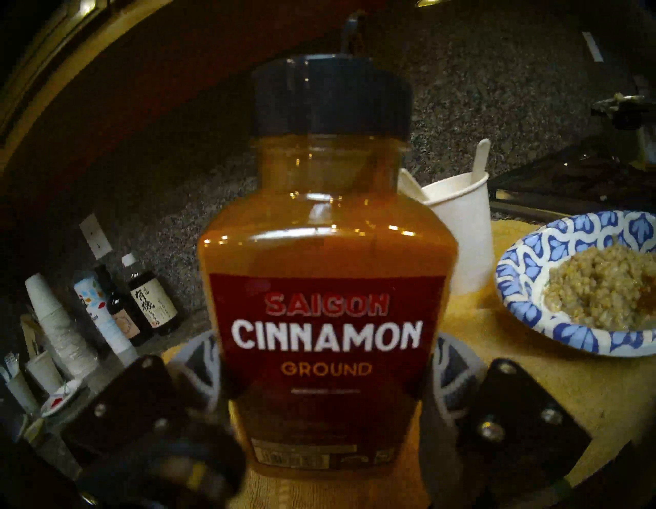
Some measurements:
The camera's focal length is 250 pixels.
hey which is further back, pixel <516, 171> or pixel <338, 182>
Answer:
Pixel <516, 171>.
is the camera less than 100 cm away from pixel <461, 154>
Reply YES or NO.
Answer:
YES.
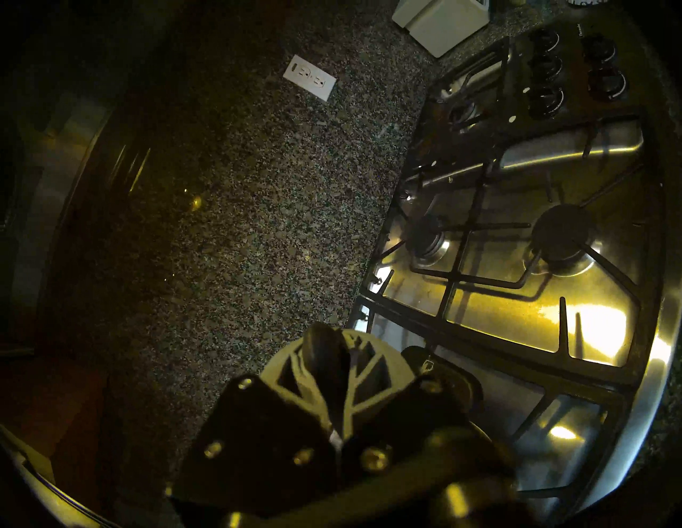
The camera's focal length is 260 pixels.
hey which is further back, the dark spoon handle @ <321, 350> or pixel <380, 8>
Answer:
Pixel <380, 8>.
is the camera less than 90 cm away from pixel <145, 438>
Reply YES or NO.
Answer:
YES.
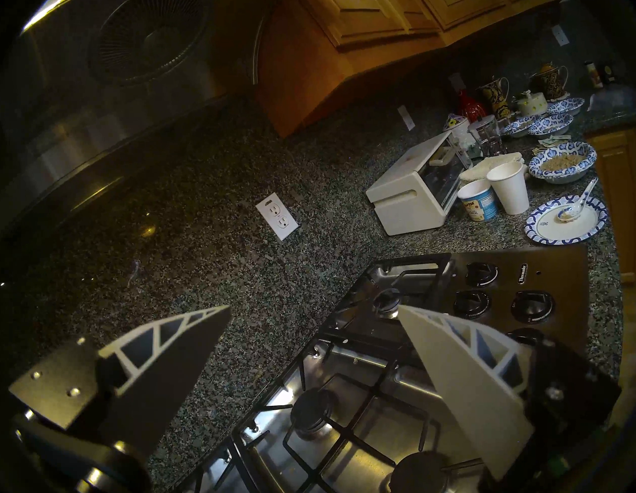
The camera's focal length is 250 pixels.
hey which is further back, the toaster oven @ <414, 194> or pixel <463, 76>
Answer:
Pixel <463, 76>.
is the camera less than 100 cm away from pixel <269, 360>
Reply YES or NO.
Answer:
YES.
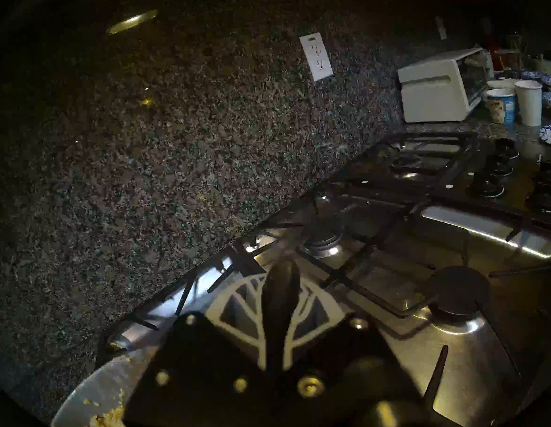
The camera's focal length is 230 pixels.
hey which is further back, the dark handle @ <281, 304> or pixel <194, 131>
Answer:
Pixel <194, 131>.
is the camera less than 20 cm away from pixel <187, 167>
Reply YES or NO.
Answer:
NO.
